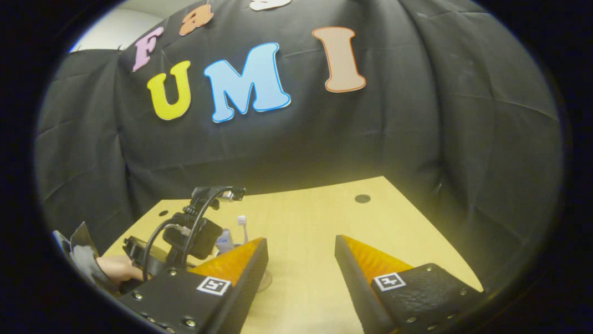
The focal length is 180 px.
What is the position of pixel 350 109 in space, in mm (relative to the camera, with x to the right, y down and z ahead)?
(189, -228, 578)

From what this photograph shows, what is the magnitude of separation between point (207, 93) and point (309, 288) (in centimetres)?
84.0

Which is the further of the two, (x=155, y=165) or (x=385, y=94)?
(x=155, y=165)

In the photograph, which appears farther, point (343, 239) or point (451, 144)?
point (451, 144)

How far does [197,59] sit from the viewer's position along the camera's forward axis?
1.955ft

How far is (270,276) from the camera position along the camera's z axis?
1.019ft

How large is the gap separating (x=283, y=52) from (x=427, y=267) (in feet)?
2.40

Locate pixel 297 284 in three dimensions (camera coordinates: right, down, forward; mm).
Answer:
(2, 263, 281)

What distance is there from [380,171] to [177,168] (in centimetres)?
96.6

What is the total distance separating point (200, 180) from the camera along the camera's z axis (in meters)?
0.79

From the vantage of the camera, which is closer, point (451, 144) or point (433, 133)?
point (451, 144)

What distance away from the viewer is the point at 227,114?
66.8 cm

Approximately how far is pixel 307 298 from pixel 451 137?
0.67 m

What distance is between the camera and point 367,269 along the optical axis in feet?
0.28

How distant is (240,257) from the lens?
0.363 ft

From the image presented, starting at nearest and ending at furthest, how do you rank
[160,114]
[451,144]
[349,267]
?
1. [349,267]
2. [451,144]
3. [160,114]

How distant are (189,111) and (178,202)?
50.2 centimetres

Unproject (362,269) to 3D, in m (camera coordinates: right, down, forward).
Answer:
(0.040, 0.072, 0.088)

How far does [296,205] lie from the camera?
610mm

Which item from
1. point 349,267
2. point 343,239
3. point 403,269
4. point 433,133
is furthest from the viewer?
point 433,133

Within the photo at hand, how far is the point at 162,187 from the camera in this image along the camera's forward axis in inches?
33.11

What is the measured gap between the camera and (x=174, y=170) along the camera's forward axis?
791 millimetres

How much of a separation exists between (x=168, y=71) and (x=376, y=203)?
3.844 ft
